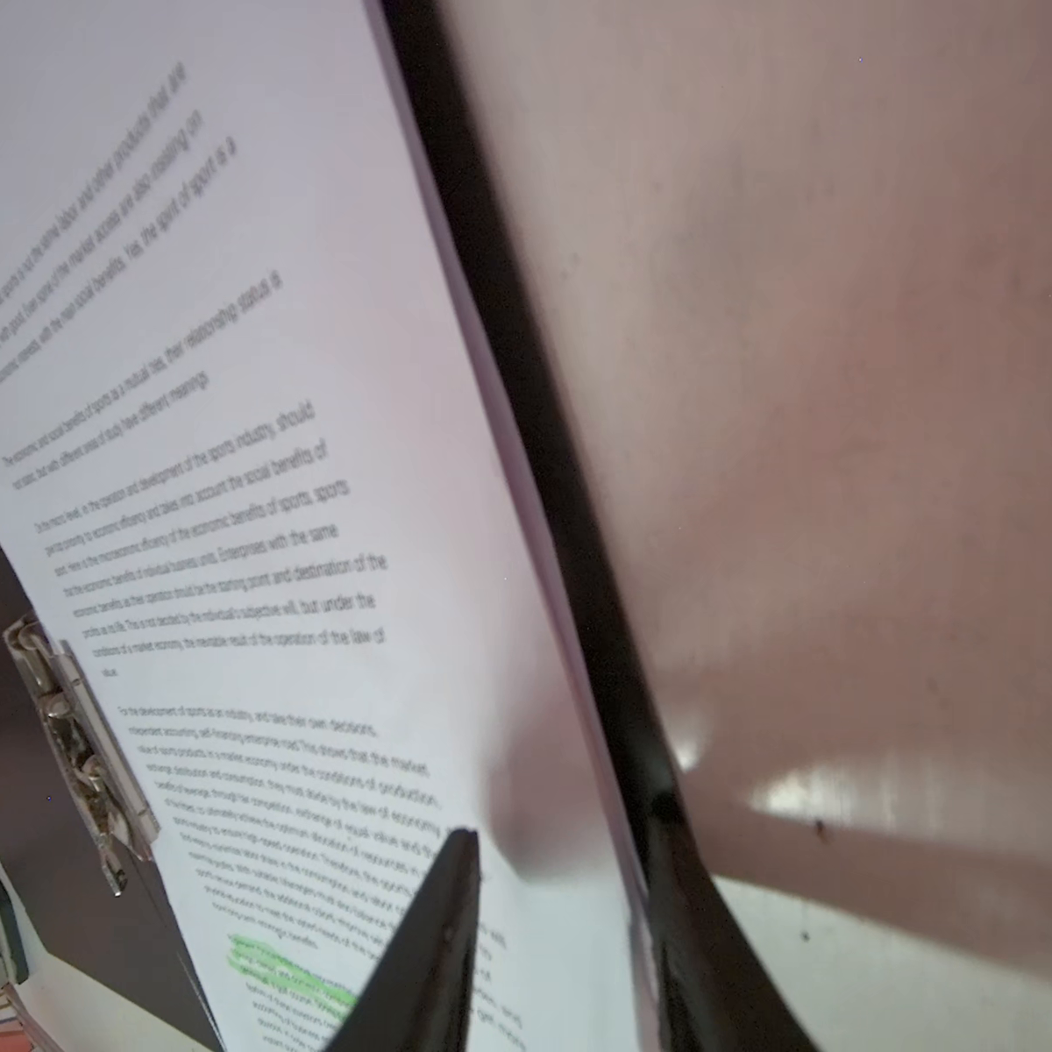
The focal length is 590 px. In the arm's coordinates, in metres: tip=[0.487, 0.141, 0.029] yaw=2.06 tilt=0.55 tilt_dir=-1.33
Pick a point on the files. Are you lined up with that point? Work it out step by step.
Files: at (246, 365)
Spot straight below the gripper: (566, 833)
Error right in the image ~ -0.057 m
Error up in the image ~ 0.070 m
Image right, in the arm's axes = (cos(yaw), sin(yaw)) = (cos(2.06), sin(2.06)) = (-0.470, 0.883)
Image up, in the arm's axes = (-sin(yaw), cos(yaw)) = (-0.883, -0.470)
Move = error right * image right + error up * image up = -0.057 * (-0.470, 0.883) + 0.070 * (-0.883, -0.470) = (-0.035, -0.083) m
Goal = tip + move = (0.487, 0.141) + (-0.035, -0.083) = (0.452, 0.058) m
Distance to move = sqrt((-0.035)**2 + (-0.083)**2) = 0.090 m
Lined up (within 0.02 m)? 0.090 >= 0.02, so no
